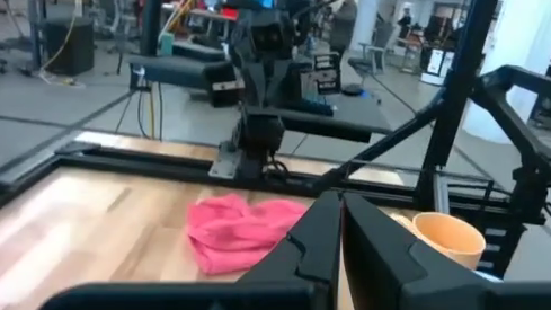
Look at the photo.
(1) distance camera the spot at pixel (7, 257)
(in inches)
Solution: Seen from the camera, the spot at pixel (7, 257) lies at a depth of 19 in.
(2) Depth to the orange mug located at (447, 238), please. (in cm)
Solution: Relative to the camera, the orange mug located at (447, 238) sits at a depth of 45 cm.
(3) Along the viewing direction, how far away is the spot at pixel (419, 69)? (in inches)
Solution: The range from the camera to the spot at pixel (419, 69) is 177 in.
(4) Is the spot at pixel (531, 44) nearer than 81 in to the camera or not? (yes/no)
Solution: no
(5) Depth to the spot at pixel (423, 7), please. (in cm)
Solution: In camera coordinates, the spot at pixel (423, 7) has a depth of 435 cm.
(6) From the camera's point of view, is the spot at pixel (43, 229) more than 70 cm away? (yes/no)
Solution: no
